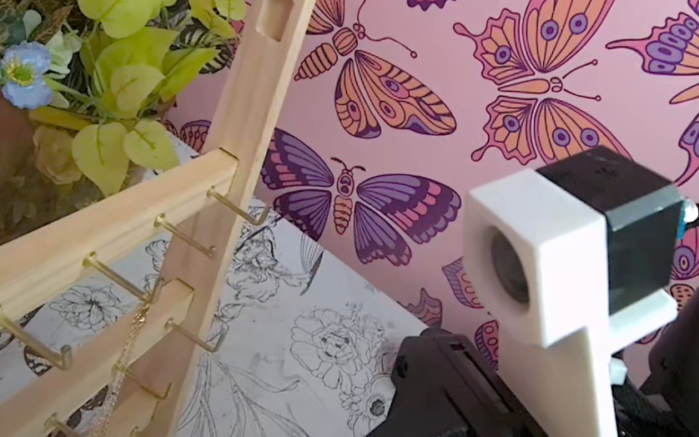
Taking depth into account, what's the distance between the surface at [115, 427] and the surface at [658, 34]?
Around 59.7 cm
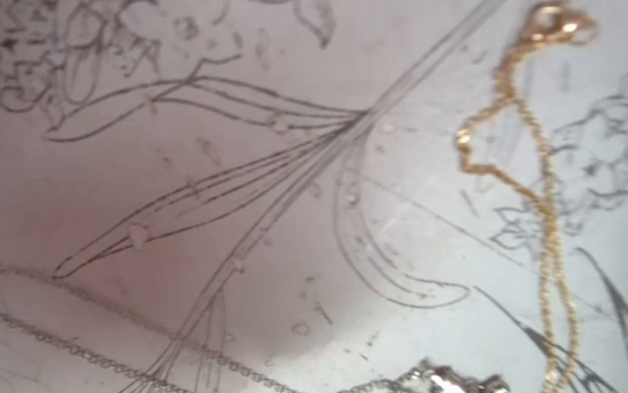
Taking depth into account, what's the distance between the surface at [617, 82] and the surface at [615, 262]?
Around 4.2 cm
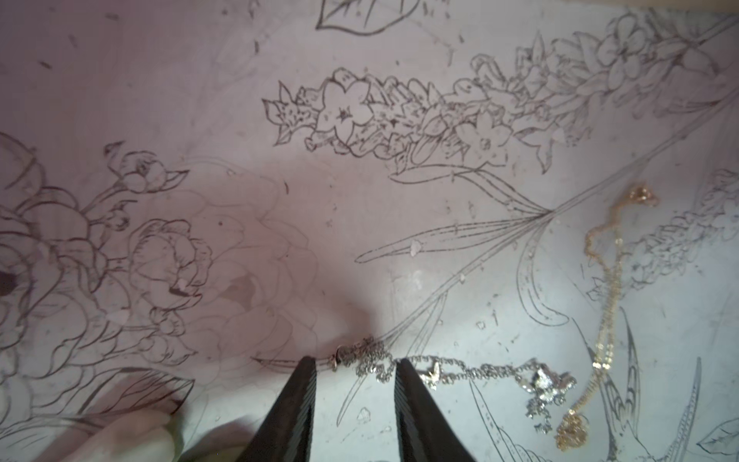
Taking depth into account, what's the distance between the surface at [444, 71] and the surface at [525, 398]?
Around 14.5 cm
